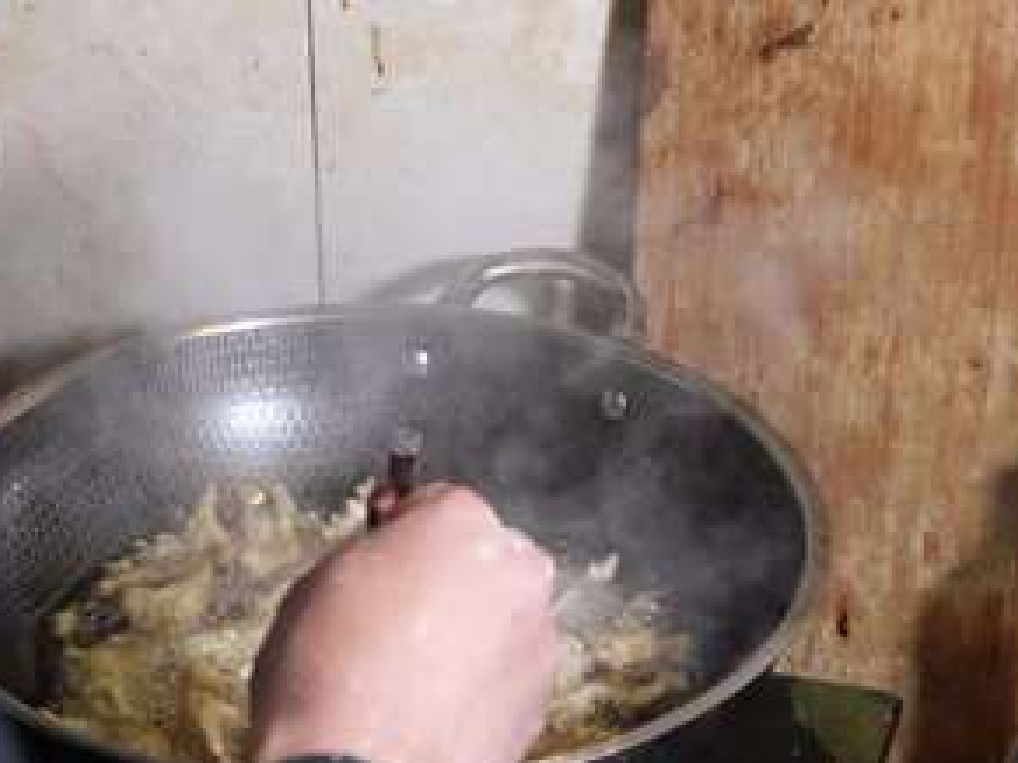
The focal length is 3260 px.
How far from the camera would you say the stainless steel wok seen at (330, 435) is? Round it.
Around 1.3 meters
The wok rim seen at (341, 313) — depth? Round it.
Around 1.3 meters
